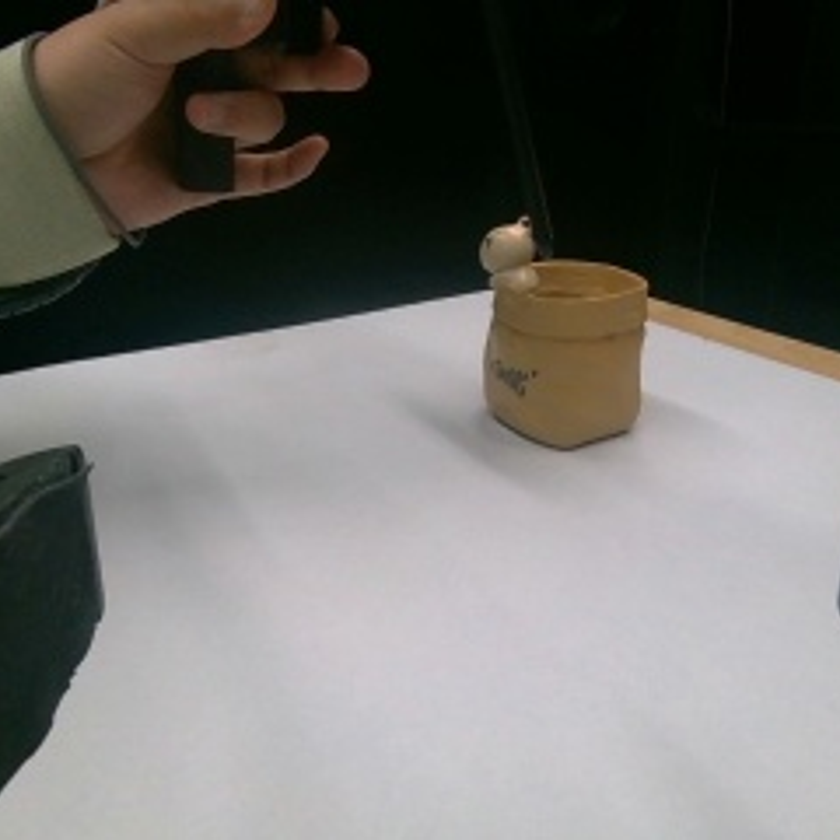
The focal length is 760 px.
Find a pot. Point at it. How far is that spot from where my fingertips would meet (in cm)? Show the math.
Where the fingertips would meet: at (457, 464), depth ≈ 11.2 cm
Pot: at (565, 351), depth ≈ 35.8 cm
Ahead = object depth − fingertip depth = 35.8 − 11.2 = 24.6 cm
Right of the fingertips ≈ 7.0 cm
Down from the fingertips ≈ -3.8 cm
Straight-line distance = √(ahead² + right² + down²) = √(24.6² + 7.0² + (-3.8)²) = 25.9 cm
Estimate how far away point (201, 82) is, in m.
0.297
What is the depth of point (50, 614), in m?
0.077
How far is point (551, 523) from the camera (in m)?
0.317
